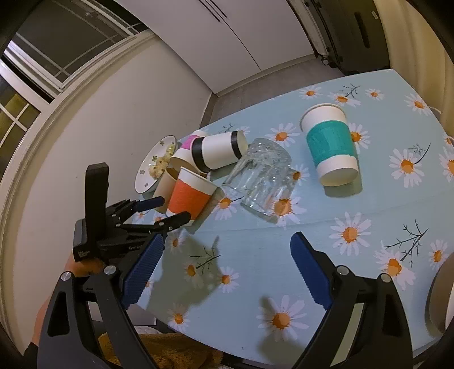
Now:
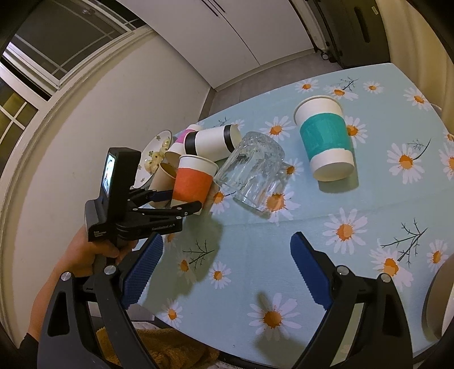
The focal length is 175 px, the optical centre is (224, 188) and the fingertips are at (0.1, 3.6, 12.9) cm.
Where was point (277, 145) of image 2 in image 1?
[285, 151]
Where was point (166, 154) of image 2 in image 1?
[171, 159]
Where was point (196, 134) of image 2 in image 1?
[202, 139]
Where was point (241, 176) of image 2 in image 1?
[249, 182]
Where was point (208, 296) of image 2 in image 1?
[216, 300]
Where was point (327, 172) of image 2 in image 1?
[332, 178]
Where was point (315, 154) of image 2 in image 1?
[322, 160]
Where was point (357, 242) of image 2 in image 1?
[361, 244]
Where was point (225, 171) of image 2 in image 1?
[234, 177]
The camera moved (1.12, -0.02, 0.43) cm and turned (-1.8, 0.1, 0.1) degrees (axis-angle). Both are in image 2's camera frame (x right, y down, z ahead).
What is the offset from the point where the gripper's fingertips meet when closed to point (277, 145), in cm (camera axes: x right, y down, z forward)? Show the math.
Match in image 1: (285, 151)
Lens distortion: small
Without the rotation = (285, 151) rotated by (1.8, -0.1, -0.1) degrees = (285, 145)
Disparity in x = 285 - 277 = 8 px, too small to triangulate
Depth by eye ≈ 21.6 cm
Right of the camera ≈ 6.9 cm
Down from the camera ≈ -5.6 cm
Offset = (right, down, depth) - fingertips = (6.9, -5.6, 21.6) - (0.1, 3.6, 12.9) = (6.8, -9.2, 8.7) cm
If I closed now, would that point be between the fingertips? no
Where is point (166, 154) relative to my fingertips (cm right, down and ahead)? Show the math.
Match in image 1: (171, 159)
Lens distortion: small
Without the rotation = (171, 159) rotated by (1.8, -0.1, -0.1) degrees = (170, 153)
Disparity in x = 170 - 166 = 4 px, too small to triangulate
Depth by eye ≈ 33.9 cm
Right of the camera ≈ -11.9 cm
Down from the camera ≈ -7.0 cm
Offset = (right, down, depth) - fingertips = (-11.9, -7.0, 33.9) - (0.1, 3.6, 12.9) = (-12.0, -10.6, 21.0) cm
If I closed now, would that point be between the fingertips? no
